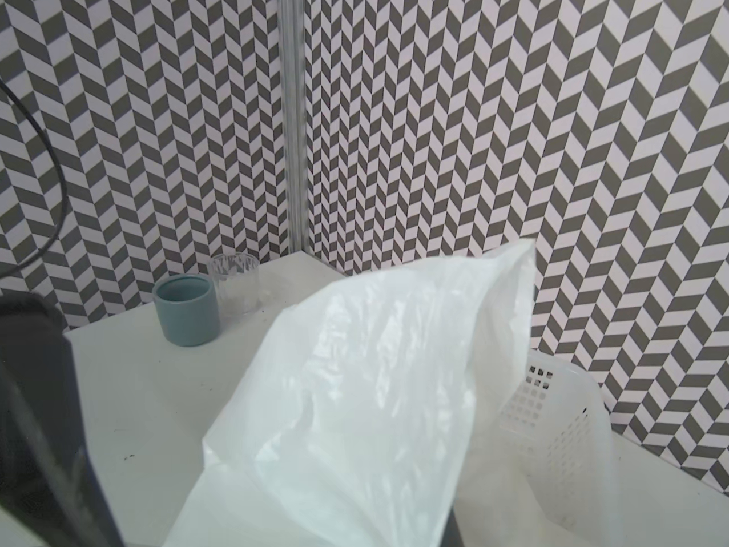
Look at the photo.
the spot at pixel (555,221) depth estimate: 48.5 cm
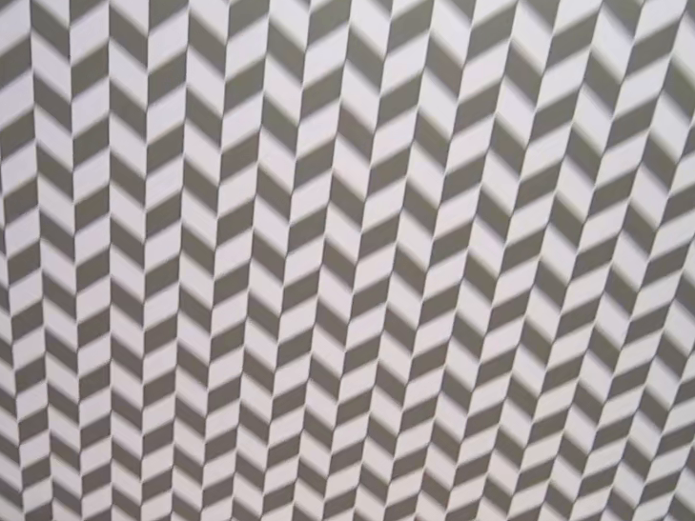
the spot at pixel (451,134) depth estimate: 46.9 cm
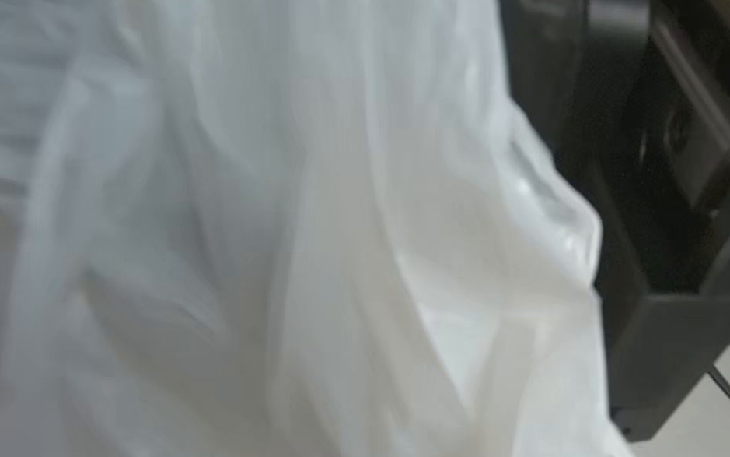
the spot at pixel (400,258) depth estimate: 5.3 cm
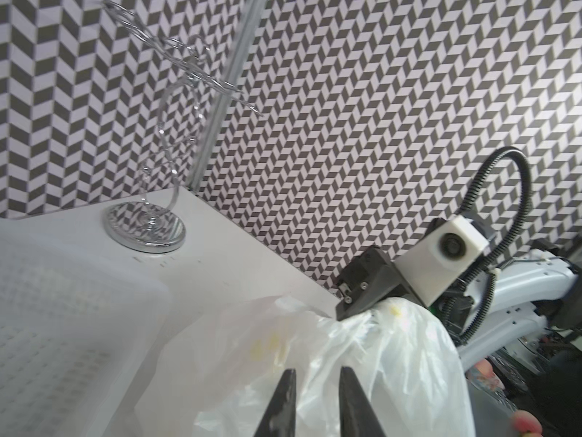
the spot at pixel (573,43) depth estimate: 46.4 cm
